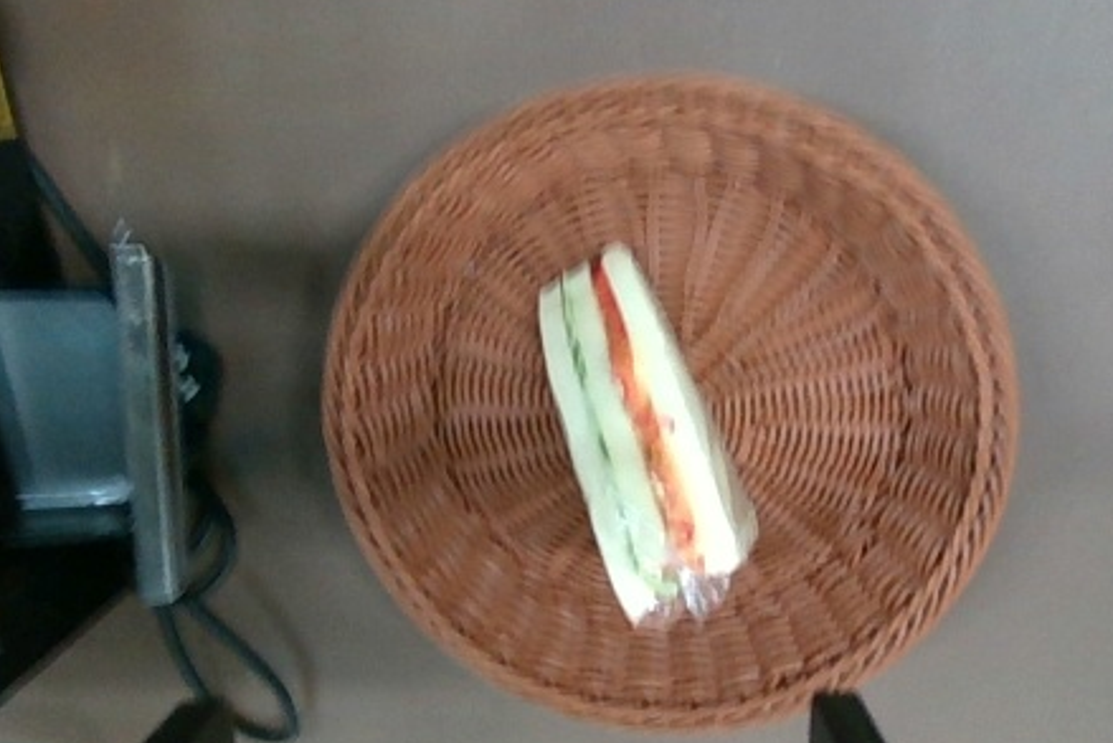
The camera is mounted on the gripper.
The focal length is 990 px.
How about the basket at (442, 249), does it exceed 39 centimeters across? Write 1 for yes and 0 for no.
0
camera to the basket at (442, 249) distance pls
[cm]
about 41.7 centimeters
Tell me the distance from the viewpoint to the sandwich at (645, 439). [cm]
about 37.6 centimeters
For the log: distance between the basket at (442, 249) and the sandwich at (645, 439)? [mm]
about 124 millimeters
